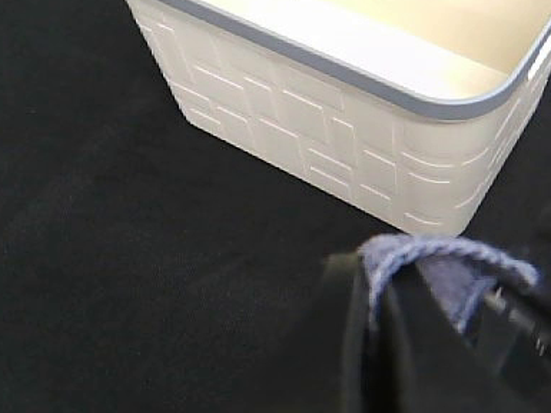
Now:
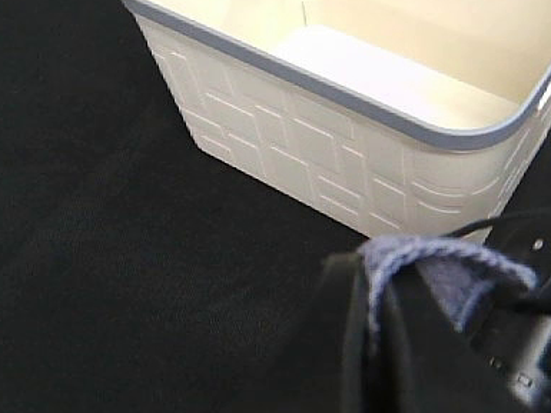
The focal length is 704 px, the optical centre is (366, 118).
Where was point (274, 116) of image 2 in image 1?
[262, 88]
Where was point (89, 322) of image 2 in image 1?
[80, 296]
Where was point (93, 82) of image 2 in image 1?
[80, 55]
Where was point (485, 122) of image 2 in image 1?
[475, 91]
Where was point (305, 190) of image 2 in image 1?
[295, 163]
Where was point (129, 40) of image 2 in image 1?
[115, 13]
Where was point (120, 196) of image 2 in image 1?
[109, 170]
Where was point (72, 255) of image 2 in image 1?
[61, 229]
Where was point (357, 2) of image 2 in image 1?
out of view
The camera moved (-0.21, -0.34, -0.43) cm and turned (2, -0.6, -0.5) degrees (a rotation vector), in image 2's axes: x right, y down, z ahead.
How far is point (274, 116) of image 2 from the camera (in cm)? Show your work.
Match in image 1: (262, 88)
Lens distortion: small
With the camera's turn undone = (262, 88) rotated by (-2, 0.6, 0.5) degrees = (270, 112)
Disparity in x = 270 - 274 = -4 px, too small to triangulate
Depth by eye ≈ 58.1 cm
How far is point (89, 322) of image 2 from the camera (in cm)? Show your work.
Match in image 1: (80, 296)
Lens distortion: small
With the camera's turn undone = (80, 296) rotated by (-2, 0.6, 0.5) degrees = (84, 319)
Disparity in x = 84 - 89 = -5 px, too small to triangulate
Depth by eye ≈ 59.6 cm
